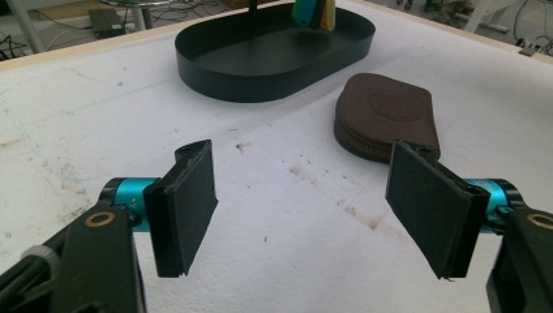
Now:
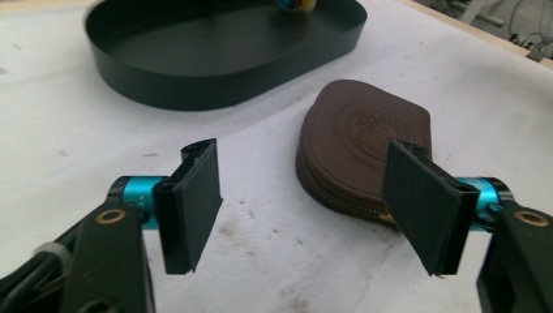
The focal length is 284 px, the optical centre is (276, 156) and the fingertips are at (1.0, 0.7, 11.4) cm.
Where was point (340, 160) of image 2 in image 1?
[367, 122]
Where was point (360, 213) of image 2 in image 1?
[385, 157]
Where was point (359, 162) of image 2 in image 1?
[381, 123]
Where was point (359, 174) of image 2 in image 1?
[382, 129]
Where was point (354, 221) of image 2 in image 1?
[381, 165]
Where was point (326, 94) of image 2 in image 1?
[350, 84]
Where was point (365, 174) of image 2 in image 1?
[386, 129]
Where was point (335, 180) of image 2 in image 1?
[366, 133]
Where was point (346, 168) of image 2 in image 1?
[372, 127]
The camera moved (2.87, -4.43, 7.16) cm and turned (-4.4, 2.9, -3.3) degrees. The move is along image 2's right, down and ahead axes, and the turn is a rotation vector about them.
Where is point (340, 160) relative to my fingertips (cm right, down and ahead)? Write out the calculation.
Same point in image 1: (367, 122)
Lens distortion: small
Corrected for the turn = (367, 122) rotated by (4.4, -2.9, 3.3) degrees = (355, 105)
Shift in y = 105 - 160 = -55 px
Pixels from centre = 105 - 156 = -51 px
Depth = (focal length * move down - pixels from centre * move ahead) / shift = (284 * (-4.43) - (-51) * 7.16) / (-55) = (-1258.12 - (-365.16)) / (-55) = -892.96 / (-55) = 16.2 cm
Right of the camera = (x - centre x) * depth / focal length = (340 - 276) * 16.2 / 284 = 3.7 cm
Down from the camera = (y - centre y) * depth / focal length = (160 - 156) * 16.2 / 284 = 0.2 cm
Offset = (right, down, depth) - fingertips = (3.7, 0.2, 16.2) - (1.0, 0.7, 11.4) = (2.7, -0.5, 4.8) cm
Between the fingers? no
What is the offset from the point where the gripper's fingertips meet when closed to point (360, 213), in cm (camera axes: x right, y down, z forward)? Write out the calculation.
Same point in image 1: (385, 157)
Lens distortion: small
Corrected for the turn = (385, 157) rotated by (4.4, -2.9, 3.3) degrees = (369, 141)
Shift in y = 141 - 213 = -72 px
Pixels from centre = 141 - 156 = -15 px
Depth = (focal length * move down - pixels from centre * move ahead) / shift = (284 * (-4.43) - (-15) * 7.16) / (-72) = (-1258.12 - (-107.4)) / (-72) = -1150.72 / (-72) = 16.0 cm
Right of the camera = (x - centre x) * depth / focal length = (360 - 276) * 16.0 / 284 = 4.7 cm
Down from the camera = (y - centre y) * depth / focal length = (213 - 156) * 16.0 / 284 = 3.2 cm
Offset = (right, down, depth) - fingertips = (4.7, 3.2, 16.0) - (1.0, 0.7, 11.4) = (3.7, 2.5, 4.6) cm
Between the fingers? no
